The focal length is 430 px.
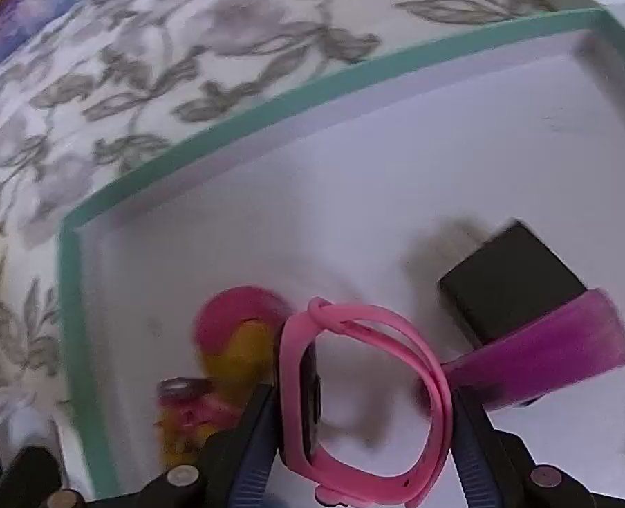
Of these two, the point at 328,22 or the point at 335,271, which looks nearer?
the point at 335,271

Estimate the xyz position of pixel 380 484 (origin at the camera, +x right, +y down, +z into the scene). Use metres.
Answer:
(0.019, 0.068, 0.110)

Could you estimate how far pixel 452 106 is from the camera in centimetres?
17.7

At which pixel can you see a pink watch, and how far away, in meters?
(366,405), 0.150 meters

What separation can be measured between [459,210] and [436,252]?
2.0cm

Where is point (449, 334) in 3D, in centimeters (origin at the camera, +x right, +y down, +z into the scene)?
(5.0, 3.0, 14.9)

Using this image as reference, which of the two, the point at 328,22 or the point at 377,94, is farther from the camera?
the point at 328,22

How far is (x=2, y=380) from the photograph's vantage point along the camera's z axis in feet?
0.697

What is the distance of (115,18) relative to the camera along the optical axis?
28.6 centimetres

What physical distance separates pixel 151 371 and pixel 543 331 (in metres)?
0.160

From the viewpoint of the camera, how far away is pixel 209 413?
138mm

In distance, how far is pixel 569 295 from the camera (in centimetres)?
11.7

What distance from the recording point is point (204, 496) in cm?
7.2

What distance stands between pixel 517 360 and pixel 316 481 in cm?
6.7

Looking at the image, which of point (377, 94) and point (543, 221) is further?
point (377, 94)

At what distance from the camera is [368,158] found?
0.180 meters

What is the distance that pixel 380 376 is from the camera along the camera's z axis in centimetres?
15.1

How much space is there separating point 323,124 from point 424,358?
0.120 m
